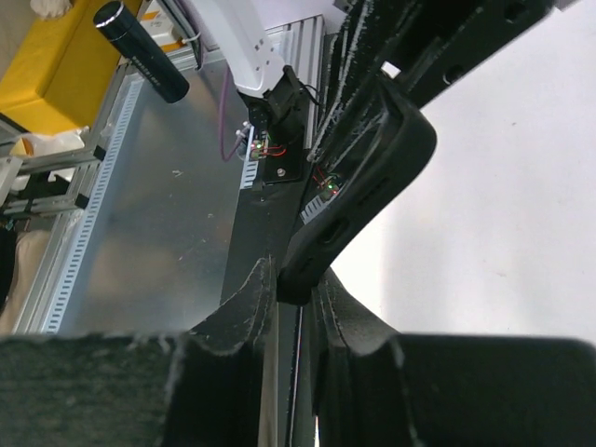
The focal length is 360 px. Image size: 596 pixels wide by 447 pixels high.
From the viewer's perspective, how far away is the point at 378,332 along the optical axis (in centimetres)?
7.7

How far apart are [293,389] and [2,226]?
0.841m

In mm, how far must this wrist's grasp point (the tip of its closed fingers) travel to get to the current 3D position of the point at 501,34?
132

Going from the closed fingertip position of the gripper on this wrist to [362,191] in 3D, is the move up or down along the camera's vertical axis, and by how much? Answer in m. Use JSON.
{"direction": "up", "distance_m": 0.028}

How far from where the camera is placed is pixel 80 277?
686 millimetres

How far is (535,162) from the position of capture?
18.85 inches

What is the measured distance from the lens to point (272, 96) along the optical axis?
1.703ft

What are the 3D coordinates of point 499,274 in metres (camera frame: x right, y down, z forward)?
(0.244, 0.058, 0.439)

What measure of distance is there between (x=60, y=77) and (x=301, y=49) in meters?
1.965

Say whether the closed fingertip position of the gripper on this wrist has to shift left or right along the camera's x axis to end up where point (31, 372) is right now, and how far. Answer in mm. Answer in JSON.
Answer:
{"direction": "left", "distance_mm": 22}

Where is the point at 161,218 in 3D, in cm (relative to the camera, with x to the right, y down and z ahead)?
(-25.8, -1.5, 67.6)

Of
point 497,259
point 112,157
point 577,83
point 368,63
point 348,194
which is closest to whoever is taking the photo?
point 348,194

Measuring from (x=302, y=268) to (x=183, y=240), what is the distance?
1.807ft

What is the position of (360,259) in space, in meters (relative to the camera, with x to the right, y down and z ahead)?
(0.086, 0.046, 0.508)

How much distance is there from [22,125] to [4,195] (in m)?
1.787

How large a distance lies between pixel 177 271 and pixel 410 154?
22.37 inches

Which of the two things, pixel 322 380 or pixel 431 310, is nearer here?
pixel 322 380

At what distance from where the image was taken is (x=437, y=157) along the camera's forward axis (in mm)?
531

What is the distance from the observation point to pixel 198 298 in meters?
0.575

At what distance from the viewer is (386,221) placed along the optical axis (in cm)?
51.7

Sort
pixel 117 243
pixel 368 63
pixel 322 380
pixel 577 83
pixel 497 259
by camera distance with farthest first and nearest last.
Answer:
1. pixel 117 243
2. pixel 577 83
3. pixel 497 259
4. pixel 368 63
5. pixel 322 380

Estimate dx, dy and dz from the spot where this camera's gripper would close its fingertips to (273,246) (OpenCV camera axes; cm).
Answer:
(-3.9, 1.3, 41.7)

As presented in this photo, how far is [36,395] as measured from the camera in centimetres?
3.0

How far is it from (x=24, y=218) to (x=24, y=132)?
6.580 ft

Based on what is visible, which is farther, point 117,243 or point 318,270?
point 117,243

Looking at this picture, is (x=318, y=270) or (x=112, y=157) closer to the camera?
(x=318, y=270)

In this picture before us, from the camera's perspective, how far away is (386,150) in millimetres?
106
